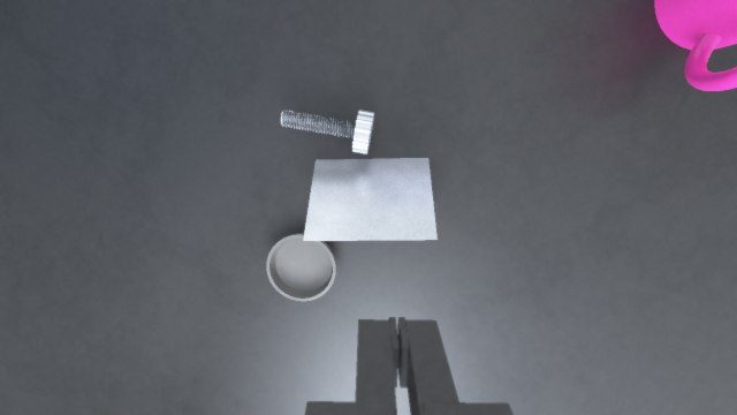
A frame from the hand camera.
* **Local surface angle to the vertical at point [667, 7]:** 0°
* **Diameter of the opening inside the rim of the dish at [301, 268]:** 4.8 centimeters
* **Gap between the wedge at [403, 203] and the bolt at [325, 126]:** 0.9 centimeters
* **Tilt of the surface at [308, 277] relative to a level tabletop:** 0°
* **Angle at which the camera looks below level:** 78°
